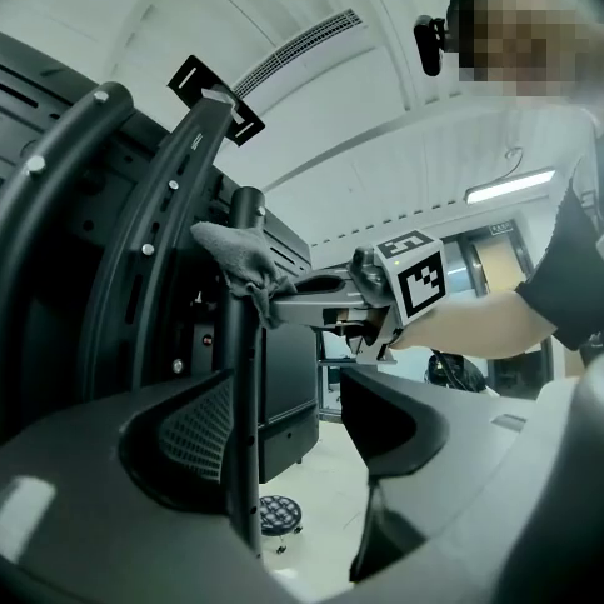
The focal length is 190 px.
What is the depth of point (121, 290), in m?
0.135
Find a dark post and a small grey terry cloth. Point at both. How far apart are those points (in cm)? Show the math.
Dark post: at (236, 318), depth ≈ 19.2 cm
Small grey terry cloth: at (243, 255), depth ≈ 17.7 cm
Offset across the image ≈ 6.4 cm
Depth offset = 19.2 − 17.7 = 1.5 cm
Distance = √(offset across the image² + depth offset²) = √(6.4² + 1.5²) = 6.6 cm
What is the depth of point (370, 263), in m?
0.205
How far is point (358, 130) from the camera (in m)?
1.072
